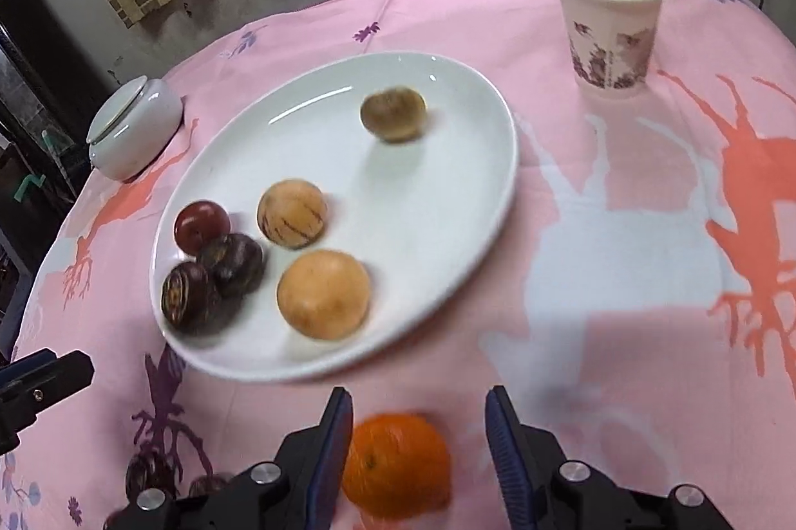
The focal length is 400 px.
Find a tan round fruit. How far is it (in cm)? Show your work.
Location: (323, 294)
Edges: (314, 337), (332, 250)
Apparent size = sqrt((332 - 314)^2 + (337 - 250)^2) = 89 px
Physical size ≈ 4.2 cm
Depth = focal length * physical size / apparent size = 400 * 4.2 / 89 = 18.9 cm
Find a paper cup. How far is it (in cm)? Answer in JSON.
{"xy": [610, 0], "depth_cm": 15.1}
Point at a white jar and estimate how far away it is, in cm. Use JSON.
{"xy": [134, 125], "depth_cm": 33.0}
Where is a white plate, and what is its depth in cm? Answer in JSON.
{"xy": [420, 210], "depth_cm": 22.0}
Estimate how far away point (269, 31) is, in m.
0.41
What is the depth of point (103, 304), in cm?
28.8
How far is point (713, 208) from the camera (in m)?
0.17
